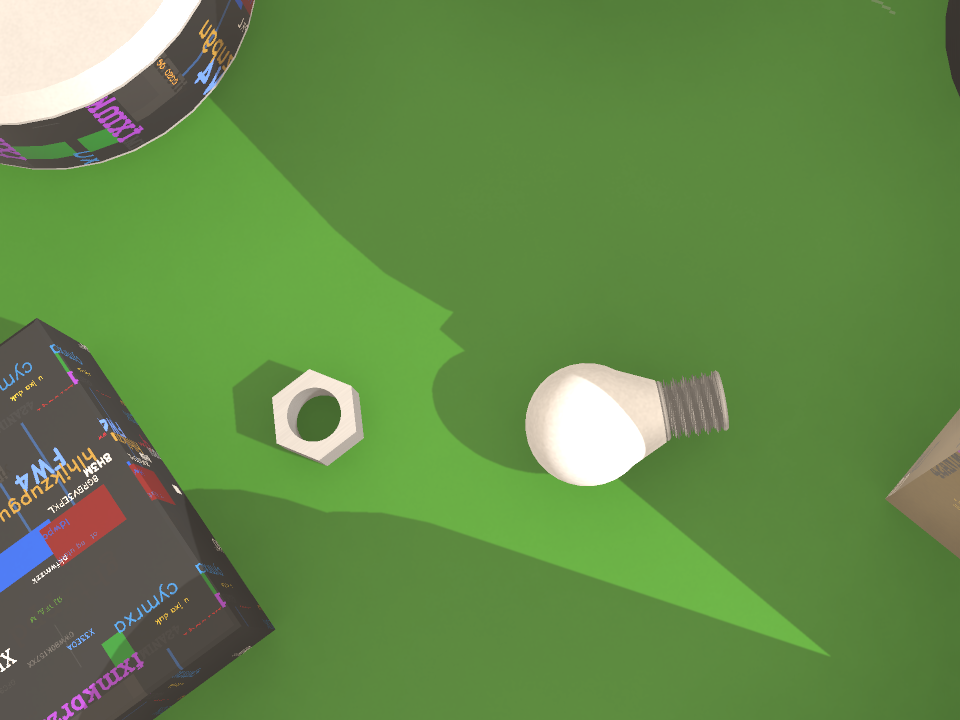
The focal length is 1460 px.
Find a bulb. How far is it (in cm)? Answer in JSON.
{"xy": [614, 419], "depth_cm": 26.8}
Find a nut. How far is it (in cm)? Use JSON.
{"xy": [293, 404], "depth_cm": 29.1}
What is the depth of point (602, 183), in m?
0.300
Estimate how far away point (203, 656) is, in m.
0.264
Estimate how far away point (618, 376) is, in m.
0.274
